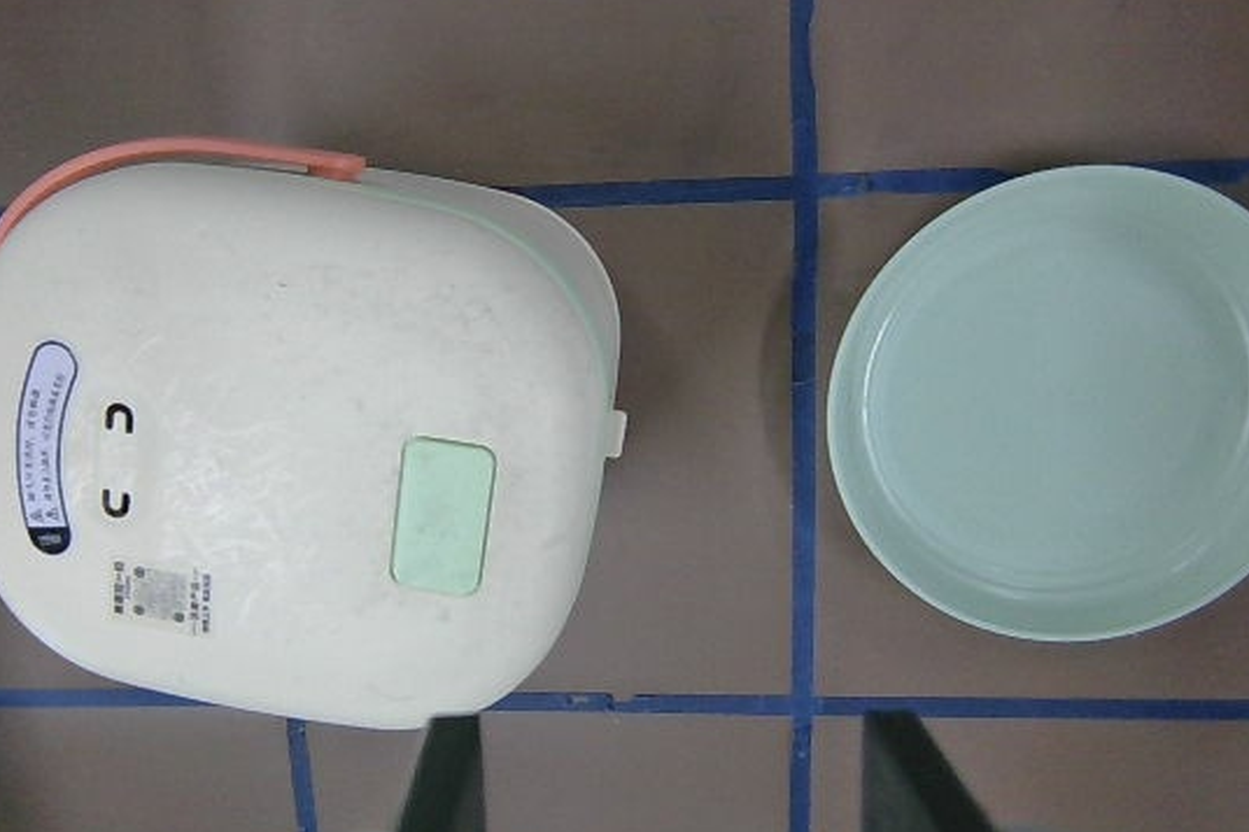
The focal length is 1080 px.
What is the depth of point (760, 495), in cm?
48.2
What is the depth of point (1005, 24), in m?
0.43
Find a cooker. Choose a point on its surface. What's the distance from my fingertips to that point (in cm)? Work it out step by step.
Where the fingertips would meet: at (671, 775), depth ≈ 16.0 cm
Cooker: at (297, 450), depth ≈ 29.8 cm
Ahead = object depth - fingertip depth = 29.8 - 16.0 = 13.8 cm
Right of the fingertips ≈ -9.4 cm
Down from the fingertips ≈ -3.8 cm
Total distance = √(ahead² + right² + down²) = √(13.8² + (-9.4)² + (-3.8)²) = 17.1 cm
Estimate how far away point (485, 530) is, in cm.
30.0
